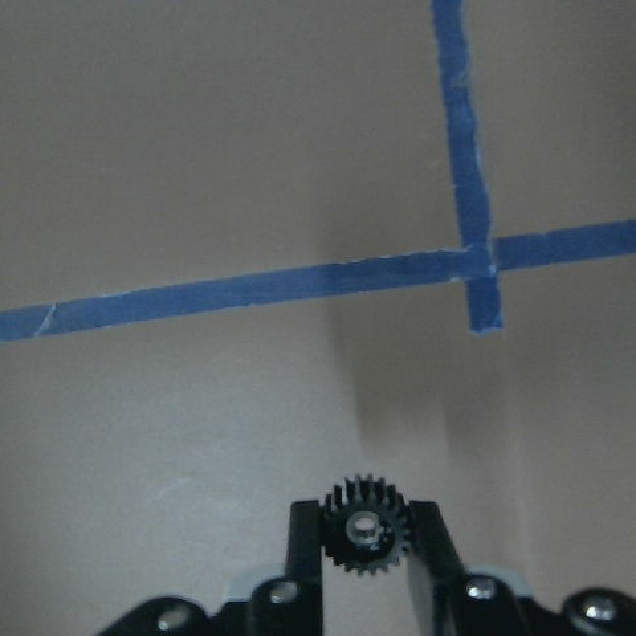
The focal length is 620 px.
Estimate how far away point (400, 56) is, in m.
0.182
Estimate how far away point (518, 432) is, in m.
0.190
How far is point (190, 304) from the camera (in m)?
0.196
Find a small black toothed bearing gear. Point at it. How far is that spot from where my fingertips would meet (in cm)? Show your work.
Where the fingertips would meet: at (363, 539), depth ~ 16.0 cm
Small black toothed bearing gear: at (366, 530), depth ~ 15.0 cm
Ahead = object depth - fingertip depth = 15.0 - 16.0 = -1.0 cm
Right of the fingertips ~ 0.0 cm
Down from the fingertips ~ -0.6 cm
Total distance = sqrt(ahead**2 + right**2 + down**2) = sqrt((-1.0)**2 + 0.0**2 + (-0.6)**2) = 1.2 cm
